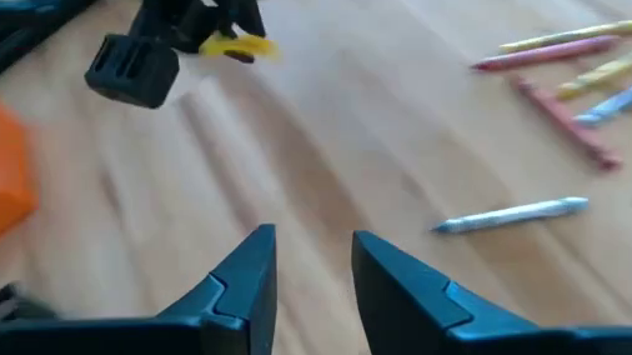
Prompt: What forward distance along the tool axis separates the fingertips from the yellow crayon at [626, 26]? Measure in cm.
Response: 20.0 cm

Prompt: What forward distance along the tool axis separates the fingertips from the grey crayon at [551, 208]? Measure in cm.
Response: 13.3 cm

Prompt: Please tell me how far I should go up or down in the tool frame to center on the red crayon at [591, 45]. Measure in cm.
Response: 4.2 cm up

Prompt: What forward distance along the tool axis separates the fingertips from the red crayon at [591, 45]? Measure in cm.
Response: 19.8 cm

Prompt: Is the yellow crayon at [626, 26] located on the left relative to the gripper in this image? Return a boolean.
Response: false

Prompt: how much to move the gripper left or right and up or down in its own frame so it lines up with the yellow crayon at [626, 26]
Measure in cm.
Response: 22.4 cm right, then 5.5 cm up

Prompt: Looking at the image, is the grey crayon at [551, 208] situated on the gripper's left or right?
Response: right

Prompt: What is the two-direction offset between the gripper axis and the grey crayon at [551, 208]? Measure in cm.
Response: 15.5 cm right, then 5.2 cm down

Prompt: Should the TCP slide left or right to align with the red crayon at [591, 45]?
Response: right

